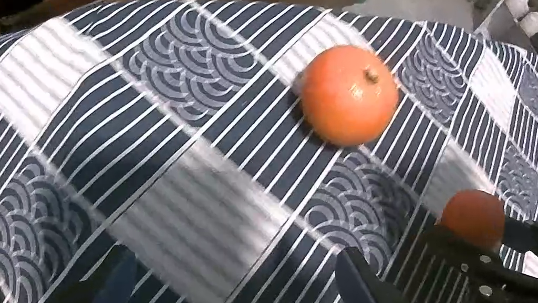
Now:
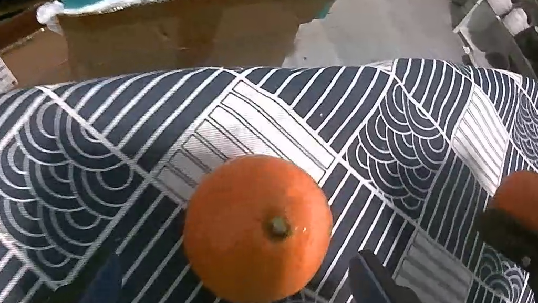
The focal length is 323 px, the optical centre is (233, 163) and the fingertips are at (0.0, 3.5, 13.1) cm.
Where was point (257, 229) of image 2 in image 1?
[359, 75]
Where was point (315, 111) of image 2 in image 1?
[375, 40]
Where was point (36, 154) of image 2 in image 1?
[180, 40]
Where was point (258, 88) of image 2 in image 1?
[338, 19]
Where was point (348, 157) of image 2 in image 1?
[397, 75]
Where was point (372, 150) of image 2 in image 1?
[413, 75]
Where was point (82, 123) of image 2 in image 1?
[218, 24]
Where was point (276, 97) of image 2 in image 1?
[350, 26]
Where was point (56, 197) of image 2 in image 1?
[196, 71]
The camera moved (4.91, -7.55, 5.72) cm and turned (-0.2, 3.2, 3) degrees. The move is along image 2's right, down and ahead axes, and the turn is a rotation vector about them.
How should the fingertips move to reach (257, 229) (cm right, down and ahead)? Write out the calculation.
In image 1: (359, 75)
Lens distortion: too large to triangulate
Estimated depth ~ 11.0 cm
Right of the camera = (x - centre x) * depth / focal length = (257 - 233) * 11.0 / 323 = 0.8 cm
Down from the camera = (y - centre y) * depth / focal length = (229 - 163) * 11.0 / 323 = 2.2 cm
From the fingertips = (right, down, depth) - fingertips = (0.8, 2.2, 11.0) - (0.0, 3.5, 13.1) = (0.8, -1.3, -2.1) cm
Between the fingers? maybe
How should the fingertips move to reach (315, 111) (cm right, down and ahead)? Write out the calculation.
In image 1: (375, 40)
Lens distortion: too large to triangulate
Estimated depth ~ 17.4 cm
Right of the camera = (x - centre x) * depth / focal length = (315 - 233) * 17.4 / 323 = 4.4 cm
Down from the camera = (y - centre y) * depth / focal length = (111 - 163) * 17.4 / 323 = -2.8 cm
From the fingertips = (right, down, depth) - fingertips = (4.4, -2.8, 17.4) - (0.0, 3.5, 13.1) = (4.4, -6.3, 4.3) cm
Between the fingers? no
